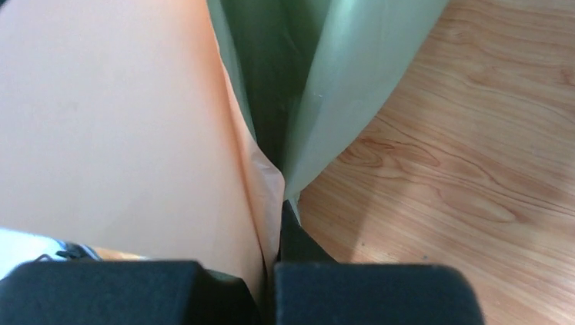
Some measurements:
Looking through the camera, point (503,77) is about 178 millimetres away.
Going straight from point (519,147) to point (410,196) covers 69 millimetres.
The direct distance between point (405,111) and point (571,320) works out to 149 millimetres.
